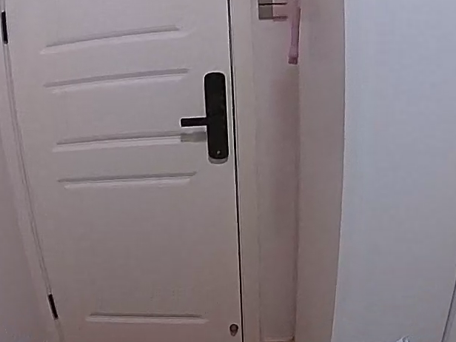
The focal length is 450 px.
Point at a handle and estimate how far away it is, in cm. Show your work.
Pixel: (214, 120)
Edge pixels: (181, 118), (226, 116)
Size in pixels = sqrt((226 - 181)**2 + (118 - 116)**2) = 45 px
True size ~ 12.6 cm
Distance from the camera = focal length * true size / size in pixels = 450 * 12.6 / 45 = 126.0 cm
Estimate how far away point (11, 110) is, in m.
1.216
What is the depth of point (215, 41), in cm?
115.0
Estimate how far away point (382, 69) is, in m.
0.540
